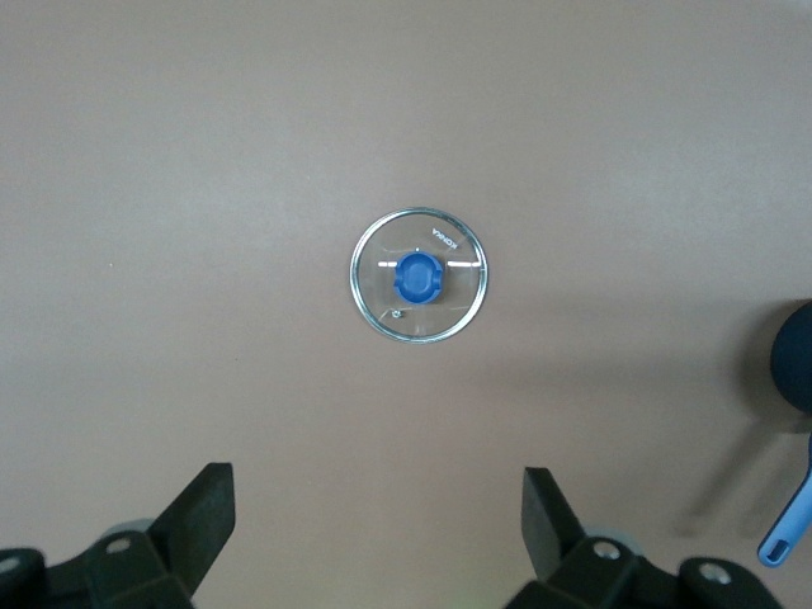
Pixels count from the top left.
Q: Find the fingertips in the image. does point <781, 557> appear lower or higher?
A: Lower.
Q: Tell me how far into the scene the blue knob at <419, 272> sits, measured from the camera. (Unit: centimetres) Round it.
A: 57 centimetres.
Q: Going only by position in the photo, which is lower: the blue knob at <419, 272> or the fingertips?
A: The fingertips.
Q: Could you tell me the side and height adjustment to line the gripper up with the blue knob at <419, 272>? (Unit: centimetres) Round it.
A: 2 centimetres right; 7 centimetres up.
